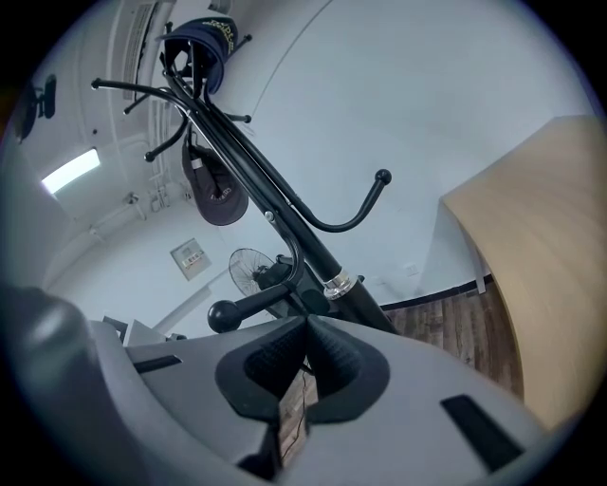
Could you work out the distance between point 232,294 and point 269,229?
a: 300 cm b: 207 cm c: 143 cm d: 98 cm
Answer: c
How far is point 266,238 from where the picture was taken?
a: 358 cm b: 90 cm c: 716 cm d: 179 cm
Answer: d
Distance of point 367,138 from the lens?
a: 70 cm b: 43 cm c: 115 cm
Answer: a
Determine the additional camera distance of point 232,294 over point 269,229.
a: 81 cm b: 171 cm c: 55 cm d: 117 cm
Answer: c
